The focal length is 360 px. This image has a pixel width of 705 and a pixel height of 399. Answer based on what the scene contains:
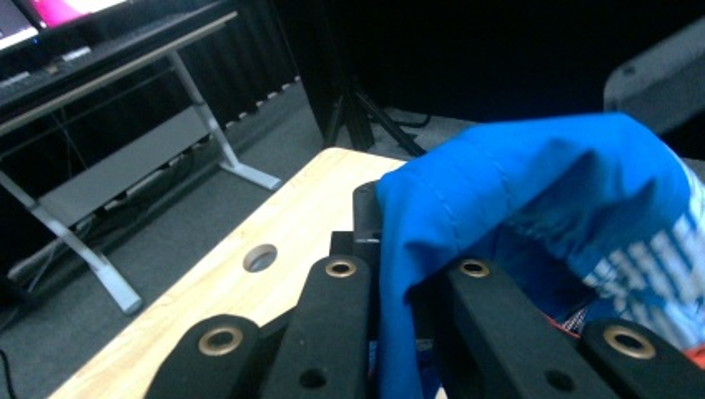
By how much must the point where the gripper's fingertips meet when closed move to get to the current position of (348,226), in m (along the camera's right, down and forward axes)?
(-0.015, 0.029, 0.378)

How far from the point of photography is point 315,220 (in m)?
0.521

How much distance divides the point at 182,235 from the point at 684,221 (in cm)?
176.1

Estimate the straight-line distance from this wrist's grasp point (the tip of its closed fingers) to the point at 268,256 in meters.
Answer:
0.402

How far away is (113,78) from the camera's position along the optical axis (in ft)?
3.100

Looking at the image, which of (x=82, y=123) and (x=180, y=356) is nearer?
(x=180, y=356)

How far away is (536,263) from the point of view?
0.337ft

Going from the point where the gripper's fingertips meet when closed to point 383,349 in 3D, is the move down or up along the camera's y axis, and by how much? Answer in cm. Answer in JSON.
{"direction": "down", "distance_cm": 2.2}

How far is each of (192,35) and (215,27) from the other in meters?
0.108

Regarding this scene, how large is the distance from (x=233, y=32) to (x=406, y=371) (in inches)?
93.47

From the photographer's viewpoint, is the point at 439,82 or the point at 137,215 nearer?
the point at 439,82

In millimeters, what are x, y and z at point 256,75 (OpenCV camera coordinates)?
(-611, -793, 2297)

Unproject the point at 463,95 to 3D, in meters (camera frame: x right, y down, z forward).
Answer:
(0.467, -0.442, 1.526)

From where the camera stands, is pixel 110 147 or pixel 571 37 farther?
pixel 110 147

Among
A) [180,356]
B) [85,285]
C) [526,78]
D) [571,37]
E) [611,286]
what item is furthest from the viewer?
[85,285]

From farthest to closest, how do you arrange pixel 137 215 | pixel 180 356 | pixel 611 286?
pixel 137 215
pixel 611 286
pixel 180 356

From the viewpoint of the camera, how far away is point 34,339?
4.433ft

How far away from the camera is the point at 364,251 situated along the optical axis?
0.286ft

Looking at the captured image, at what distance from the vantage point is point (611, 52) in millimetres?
1093

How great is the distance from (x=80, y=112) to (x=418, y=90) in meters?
1.474

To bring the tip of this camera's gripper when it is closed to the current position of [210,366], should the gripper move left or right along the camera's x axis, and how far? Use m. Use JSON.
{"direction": "left", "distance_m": 0.030}

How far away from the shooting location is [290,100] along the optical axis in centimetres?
238.2

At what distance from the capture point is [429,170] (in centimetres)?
8.0

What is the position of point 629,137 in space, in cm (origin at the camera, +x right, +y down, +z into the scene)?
(6.5, -1.5, 8.4)

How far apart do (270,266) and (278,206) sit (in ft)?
0.394

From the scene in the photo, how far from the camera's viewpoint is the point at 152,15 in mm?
1704

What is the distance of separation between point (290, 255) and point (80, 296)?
1467 mm
